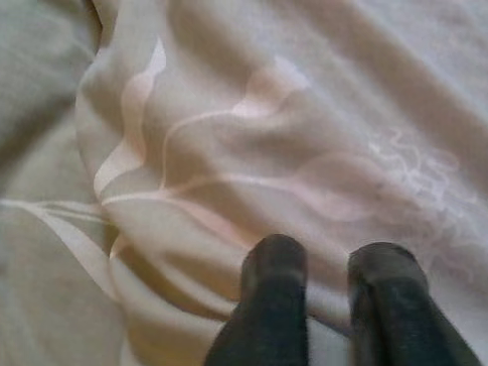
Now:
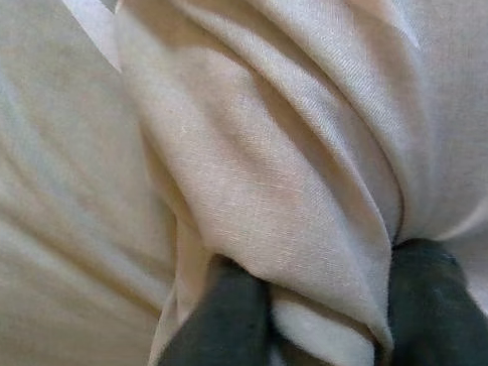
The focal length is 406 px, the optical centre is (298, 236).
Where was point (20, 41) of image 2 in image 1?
[35, 279]
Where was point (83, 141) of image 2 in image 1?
[77, 351]
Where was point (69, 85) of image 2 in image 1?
[70, 308]
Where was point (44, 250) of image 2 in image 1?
out of view
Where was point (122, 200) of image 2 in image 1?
out of view
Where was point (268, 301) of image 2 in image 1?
on the gripper
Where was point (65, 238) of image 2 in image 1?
out of view
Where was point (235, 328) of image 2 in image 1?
on the gripper
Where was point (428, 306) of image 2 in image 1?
on the gripper
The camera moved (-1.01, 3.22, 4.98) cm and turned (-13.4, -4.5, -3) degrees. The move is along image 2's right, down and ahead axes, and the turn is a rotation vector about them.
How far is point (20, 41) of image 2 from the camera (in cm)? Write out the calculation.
Match in image 1: (35, 279)
Lens distortion: small
Without the rotation = (35, 279) rotated by (13.4, 4.5, 3) degrees = (77, 171)
Parallax in y = 171 − 41 = 130 px
Pixels from centre = 171 − 236 = -65 px
Depth = (focal length × move down − pixels from centre × move ahead) / parallax = (406 × 3.22 − (-65) × 4.98) / 130 = (1307.32 − (-323.7)) / 130 = 1631.02 / 130 = 12.5 cm
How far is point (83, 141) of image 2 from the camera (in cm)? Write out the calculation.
Match in image 1: (77, 351)
Lens distortion: small
Without the rotation = (77, 351) rotated by (13.4, 4.5, 3) degrees = (120, 241)
Parallax in y = 241 − 141 = 100 px
Pixels from centre = 241 − 236 = 5 px
Depth = (focal length × move down − pixels from centre × move ahead) / parallax = (406 × 3.22 − 5 × 4.98) / 100 = (1307.32 − 24.9) / 100 = 1282.42 / 100 = 12.8 cm
